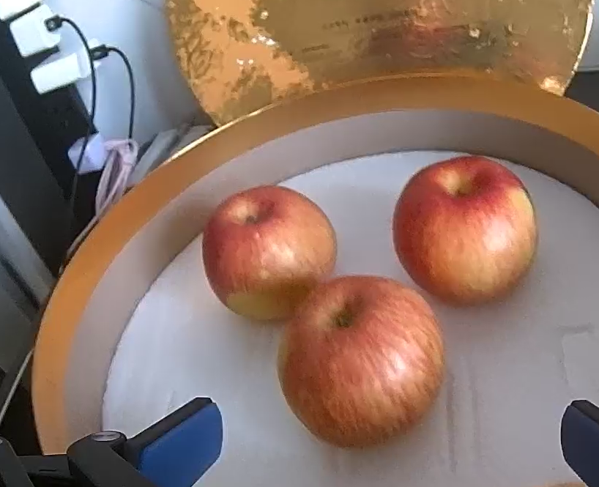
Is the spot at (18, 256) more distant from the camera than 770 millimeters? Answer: No
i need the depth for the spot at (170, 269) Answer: In this image, the depth of the spot at (170, 269) is roughly 416 millimeters.
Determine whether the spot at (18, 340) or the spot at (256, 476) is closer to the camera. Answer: Of the spot at (256, 476) and the spot at (18, 340), the one nearer the lens is the spot at (256, 476).
